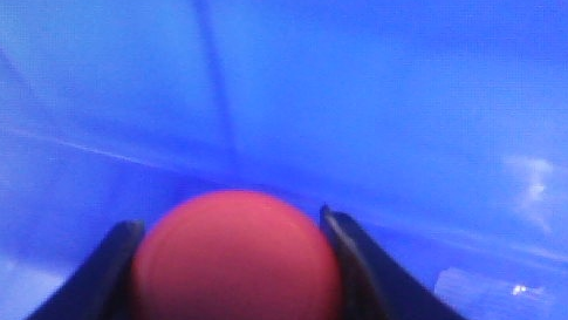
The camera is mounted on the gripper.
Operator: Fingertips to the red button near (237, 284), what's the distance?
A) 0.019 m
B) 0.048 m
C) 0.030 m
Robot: A) 0.019 m
